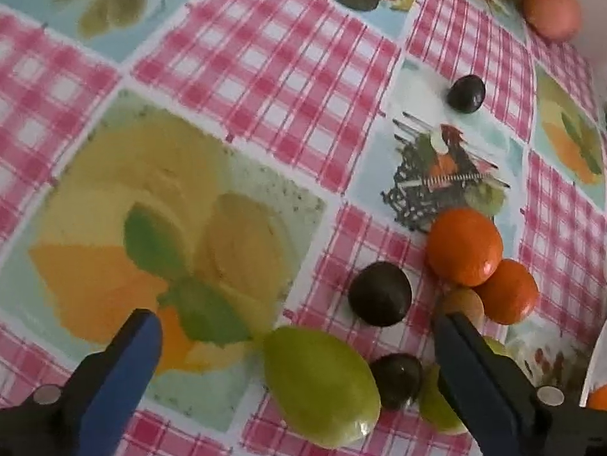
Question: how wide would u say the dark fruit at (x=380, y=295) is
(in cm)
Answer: 2.7 cm

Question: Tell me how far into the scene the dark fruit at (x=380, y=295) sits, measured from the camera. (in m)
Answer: 0.159 m

